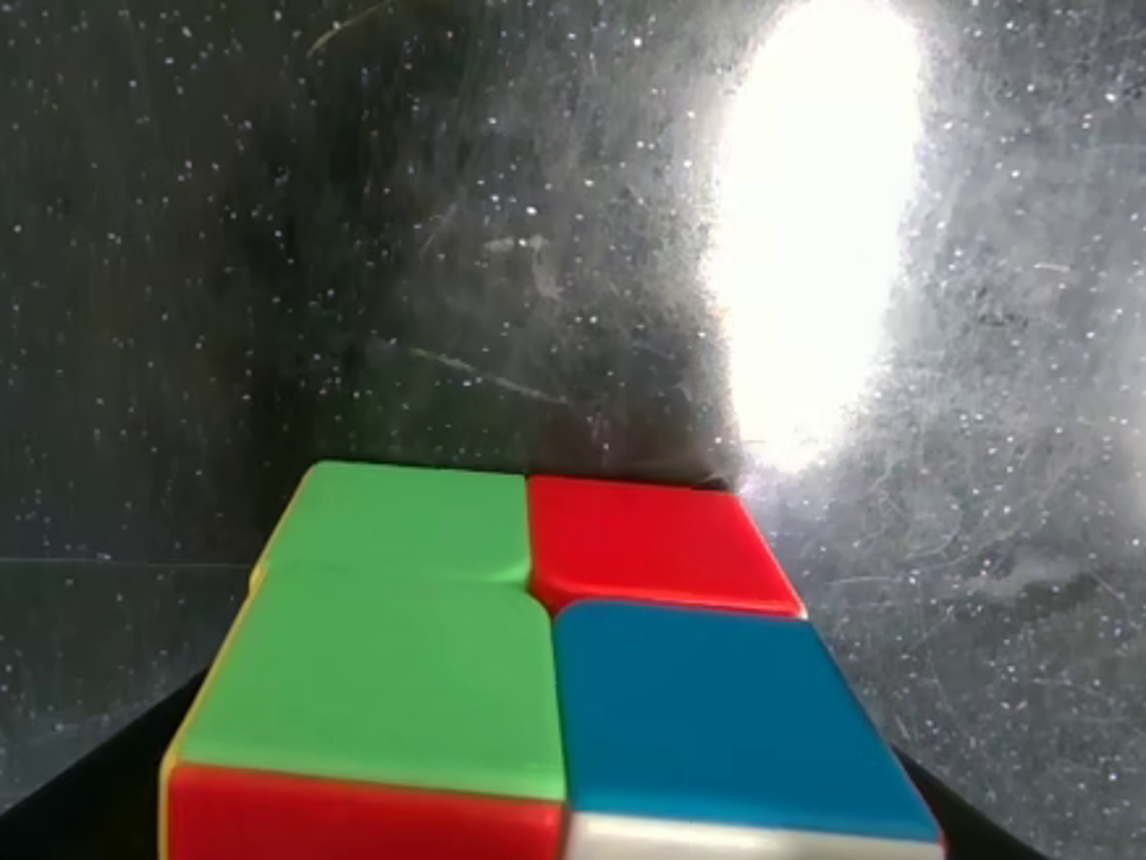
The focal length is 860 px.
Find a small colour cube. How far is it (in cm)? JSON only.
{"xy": [638, 544], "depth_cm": 8.8}
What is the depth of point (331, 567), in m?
0.078
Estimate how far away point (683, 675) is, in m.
0.070
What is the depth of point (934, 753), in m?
0.116
